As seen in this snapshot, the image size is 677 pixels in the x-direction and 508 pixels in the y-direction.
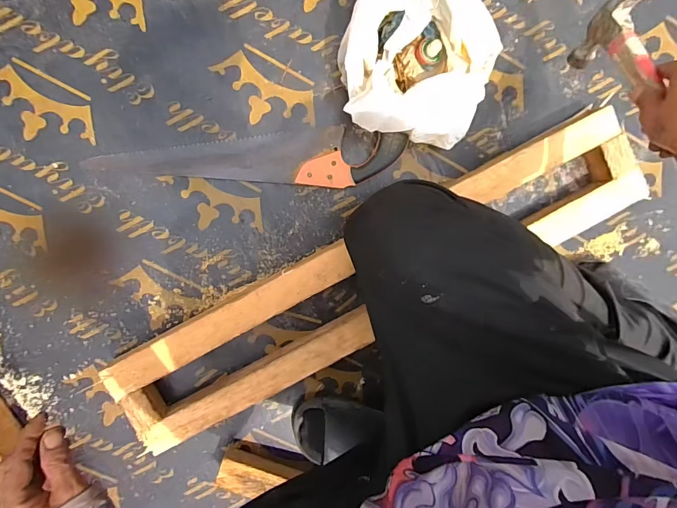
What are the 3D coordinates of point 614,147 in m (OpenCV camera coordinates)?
(0.406, -0.157, 0.587)

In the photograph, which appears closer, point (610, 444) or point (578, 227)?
point (610, 444)

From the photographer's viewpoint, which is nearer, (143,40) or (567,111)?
(143,40)

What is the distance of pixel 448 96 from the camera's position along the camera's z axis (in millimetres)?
557

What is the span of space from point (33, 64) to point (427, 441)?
705mm

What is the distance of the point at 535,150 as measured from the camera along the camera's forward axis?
57.0cm

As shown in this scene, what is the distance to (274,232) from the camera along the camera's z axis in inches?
23.41

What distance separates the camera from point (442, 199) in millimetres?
441

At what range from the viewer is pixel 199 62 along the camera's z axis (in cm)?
55.0

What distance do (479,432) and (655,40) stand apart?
688mm

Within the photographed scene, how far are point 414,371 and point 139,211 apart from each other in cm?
46.1

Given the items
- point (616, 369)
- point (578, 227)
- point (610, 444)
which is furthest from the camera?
point (578, 227)

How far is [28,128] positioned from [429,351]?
0.631 metres

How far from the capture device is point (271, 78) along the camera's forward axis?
0.565m

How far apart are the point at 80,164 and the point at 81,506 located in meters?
0.454

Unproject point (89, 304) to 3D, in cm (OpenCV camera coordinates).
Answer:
(-39.0, 7.9, 57.6)

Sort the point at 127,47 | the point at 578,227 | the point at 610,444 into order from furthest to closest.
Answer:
the point at 578,227, the point at 127,47, the point at 610,444

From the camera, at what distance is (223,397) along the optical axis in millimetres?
564

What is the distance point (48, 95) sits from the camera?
1.738 ft

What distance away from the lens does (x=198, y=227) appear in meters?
0.579

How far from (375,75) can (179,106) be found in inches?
11.42

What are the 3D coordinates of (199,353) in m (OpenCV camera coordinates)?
(-0.205, 0.145, 0.547)
